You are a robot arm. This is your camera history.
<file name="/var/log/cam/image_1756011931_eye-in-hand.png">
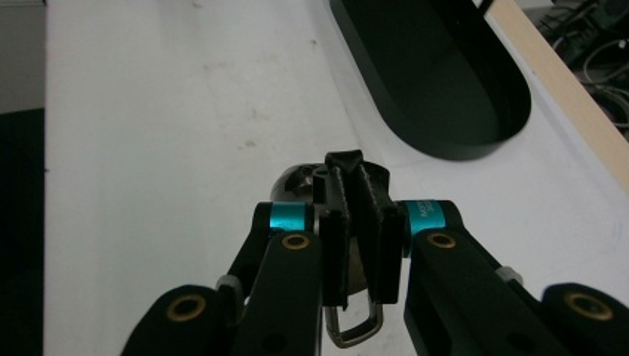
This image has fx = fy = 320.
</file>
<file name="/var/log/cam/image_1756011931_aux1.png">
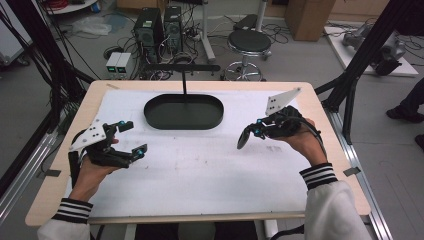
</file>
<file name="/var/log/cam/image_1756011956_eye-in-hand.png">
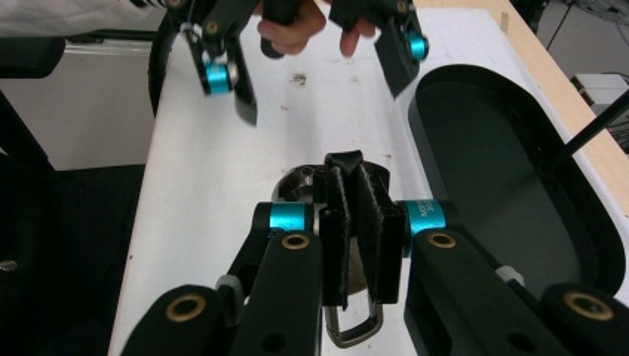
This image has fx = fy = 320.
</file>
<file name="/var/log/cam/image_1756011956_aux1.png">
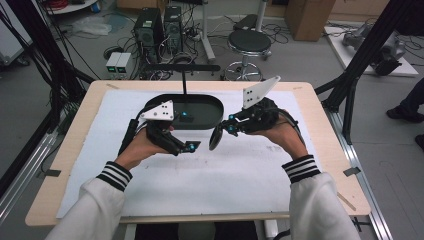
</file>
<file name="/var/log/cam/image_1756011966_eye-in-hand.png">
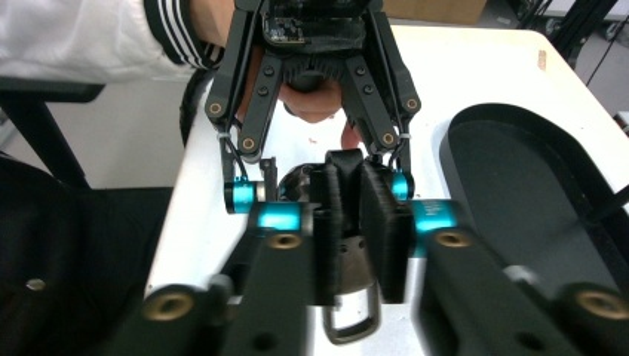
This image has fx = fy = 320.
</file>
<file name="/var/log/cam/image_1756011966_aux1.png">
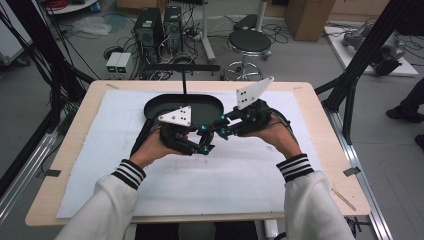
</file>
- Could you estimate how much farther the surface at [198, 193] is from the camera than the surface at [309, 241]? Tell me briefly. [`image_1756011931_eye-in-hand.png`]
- Close to 19 cm.
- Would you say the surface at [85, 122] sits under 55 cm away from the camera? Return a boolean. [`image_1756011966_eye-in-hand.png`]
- false
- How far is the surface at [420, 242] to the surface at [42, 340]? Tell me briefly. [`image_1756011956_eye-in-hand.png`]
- 46 cm or so.
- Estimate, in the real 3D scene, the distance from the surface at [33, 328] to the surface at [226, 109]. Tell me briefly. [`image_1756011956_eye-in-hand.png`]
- That's roughly 31 cm.
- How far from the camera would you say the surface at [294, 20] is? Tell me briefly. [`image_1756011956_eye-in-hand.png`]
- I'd estimate 23 cm.
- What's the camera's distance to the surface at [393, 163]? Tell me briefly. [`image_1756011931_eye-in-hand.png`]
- The camera is 30 cm from the surface at [393, 163].
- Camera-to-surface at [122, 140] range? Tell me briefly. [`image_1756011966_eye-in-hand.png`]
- About 129 cm from the camera.
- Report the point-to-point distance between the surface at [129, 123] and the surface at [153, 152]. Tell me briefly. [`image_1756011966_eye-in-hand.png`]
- It comes to 21 cm.
